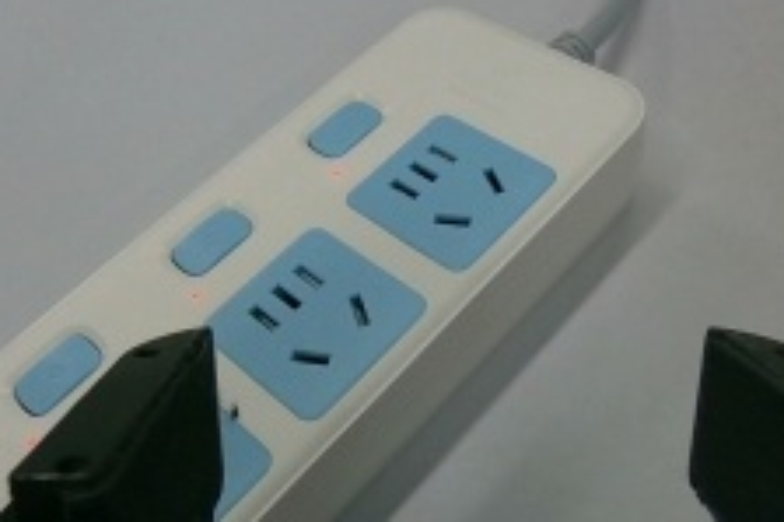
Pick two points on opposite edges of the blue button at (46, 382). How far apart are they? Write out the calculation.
Actual size ≈ 1.8 cm
Opposite edges: (21, 406), (91, 343)
Apparent size = √((91 − 21)² + (406 − 343)²) = 94 px
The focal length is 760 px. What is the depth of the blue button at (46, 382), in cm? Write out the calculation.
Depth = focal length × actual size ÷ apparent size = 760 × 1.8 ÷ 94 = 14.6 cm
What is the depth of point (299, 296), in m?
0.156
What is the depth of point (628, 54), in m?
0.227
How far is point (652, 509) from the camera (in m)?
0.155
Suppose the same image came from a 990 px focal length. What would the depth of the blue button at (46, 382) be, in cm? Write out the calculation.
Depth = focal length × actual size ÷ apparent size = 990 × 1.8 ÷ 94 = 19.0 cm
